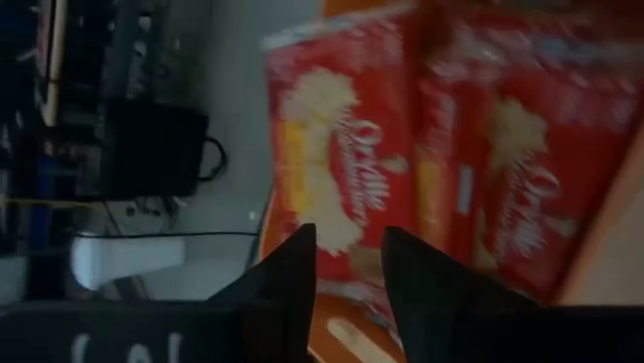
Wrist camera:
Give the distance from the end effector fingertips to the popcorn bag located at column 336, row 62. (Unit: mm)
around 136mm
